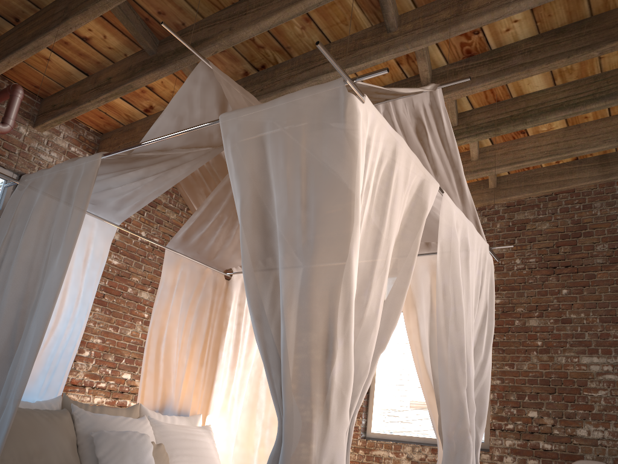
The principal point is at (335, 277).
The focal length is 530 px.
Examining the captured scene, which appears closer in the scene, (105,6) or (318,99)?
(318,99)

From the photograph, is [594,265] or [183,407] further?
[594,265]

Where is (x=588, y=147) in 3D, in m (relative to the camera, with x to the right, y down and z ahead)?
(2.06, -1.07, 4.36)

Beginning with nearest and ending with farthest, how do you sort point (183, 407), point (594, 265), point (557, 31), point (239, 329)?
1. point (557, 31)
2. point (183, 407)
3. point (239, 329)
4. point (594, 265)

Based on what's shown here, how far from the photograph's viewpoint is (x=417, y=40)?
10.9 feet

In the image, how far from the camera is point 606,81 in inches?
151

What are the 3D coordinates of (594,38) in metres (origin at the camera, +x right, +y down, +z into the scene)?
(1.62, -1.50, 3.34)

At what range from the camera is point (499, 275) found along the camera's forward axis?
16.7 feet

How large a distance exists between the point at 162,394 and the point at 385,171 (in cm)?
258

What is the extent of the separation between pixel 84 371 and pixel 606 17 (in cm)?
484

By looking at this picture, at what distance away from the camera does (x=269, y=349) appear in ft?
6.06

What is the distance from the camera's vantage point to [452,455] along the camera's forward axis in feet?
9.27

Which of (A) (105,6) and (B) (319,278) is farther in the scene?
(A) (105,6)

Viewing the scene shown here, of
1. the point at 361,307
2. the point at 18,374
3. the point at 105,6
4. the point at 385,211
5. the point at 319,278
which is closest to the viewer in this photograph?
the point at 319,278

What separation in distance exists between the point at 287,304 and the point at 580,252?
3.82 metres

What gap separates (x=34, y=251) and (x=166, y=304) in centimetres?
133

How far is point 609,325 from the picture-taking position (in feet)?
14.6

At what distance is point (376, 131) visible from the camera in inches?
81.9

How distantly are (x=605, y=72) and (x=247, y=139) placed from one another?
303 cm

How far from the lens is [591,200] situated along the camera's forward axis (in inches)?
191

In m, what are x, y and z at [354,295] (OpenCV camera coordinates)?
(0.06, 0.06, 1.75)

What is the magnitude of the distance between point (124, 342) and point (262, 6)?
10.9 feet

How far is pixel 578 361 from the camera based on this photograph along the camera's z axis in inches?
177
